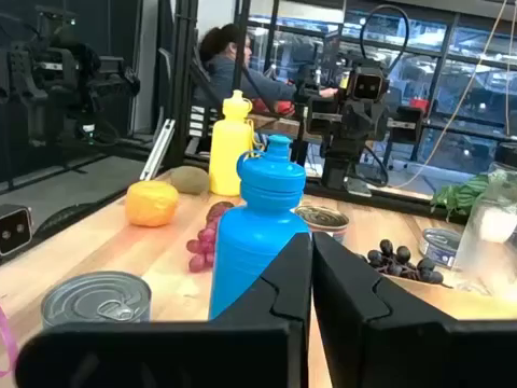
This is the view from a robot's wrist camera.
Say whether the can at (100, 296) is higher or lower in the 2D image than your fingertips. lower
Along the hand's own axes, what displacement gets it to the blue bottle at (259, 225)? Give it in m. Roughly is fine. 0.03 m to the left; 0.04 m down; 0.10 m forward
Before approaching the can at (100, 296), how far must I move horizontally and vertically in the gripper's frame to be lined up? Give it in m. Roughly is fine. 0.17 m to the left; 0.14 m down
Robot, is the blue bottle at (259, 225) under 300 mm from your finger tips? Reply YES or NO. YES
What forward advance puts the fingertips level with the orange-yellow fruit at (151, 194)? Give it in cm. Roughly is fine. approx. 36 cm
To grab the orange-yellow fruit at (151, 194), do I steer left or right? left
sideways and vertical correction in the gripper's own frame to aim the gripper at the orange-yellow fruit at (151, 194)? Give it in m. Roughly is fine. 0.20 m to the left; 0.12 m down
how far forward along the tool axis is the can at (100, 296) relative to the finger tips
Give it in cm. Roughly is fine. approx. 16 cm
